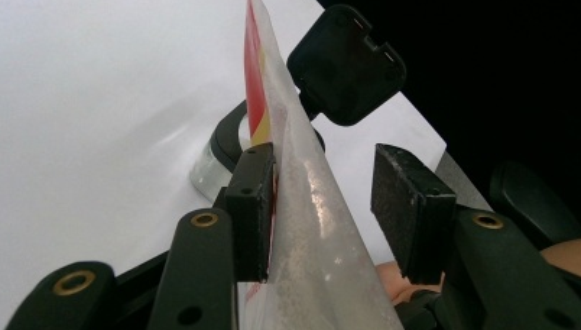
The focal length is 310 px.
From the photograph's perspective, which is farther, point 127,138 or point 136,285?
point 127,138

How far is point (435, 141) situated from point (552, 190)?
0.500ft

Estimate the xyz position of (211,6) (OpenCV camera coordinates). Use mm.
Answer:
(-89, -179, 354)

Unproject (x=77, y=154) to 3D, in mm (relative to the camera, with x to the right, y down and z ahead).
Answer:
(-161, -8, 237)

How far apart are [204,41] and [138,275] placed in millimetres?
312

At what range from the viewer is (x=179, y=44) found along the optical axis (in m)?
0.317

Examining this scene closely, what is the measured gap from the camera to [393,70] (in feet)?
0.671

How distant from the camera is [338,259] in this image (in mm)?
79

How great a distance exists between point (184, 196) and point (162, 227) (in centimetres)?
3.1

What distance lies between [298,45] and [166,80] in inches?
5.49

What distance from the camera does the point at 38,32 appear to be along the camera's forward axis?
10.04 inches

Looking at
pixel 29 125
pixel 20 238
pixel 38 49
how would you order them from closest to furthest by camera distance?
pixel 20 238 → pixel 29 125 → pixel 38 49

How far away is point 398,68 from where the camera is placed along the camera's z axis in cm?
20.3

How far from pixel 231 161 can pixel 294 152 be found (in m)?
0.113

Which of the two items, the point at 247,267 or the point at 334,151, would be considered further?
the point at 334,151

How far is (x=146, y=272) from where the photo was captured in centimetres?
7.0

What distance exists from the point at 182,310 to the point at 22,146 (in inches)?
9.69

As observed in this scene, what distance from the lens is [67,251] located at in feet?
0.699

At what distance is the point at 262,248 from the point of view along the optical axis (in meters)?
0.082

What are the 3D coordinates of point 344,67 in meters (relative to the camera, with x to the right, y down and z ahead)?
(0.038, -0.068, 0.219)

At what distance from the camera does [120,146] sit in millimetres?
254

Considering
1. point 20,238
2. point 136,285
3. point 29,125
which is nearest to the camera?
point 136,285

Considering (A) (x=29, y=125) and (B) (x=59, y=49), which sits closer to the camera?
(A) (x=29, y=125)
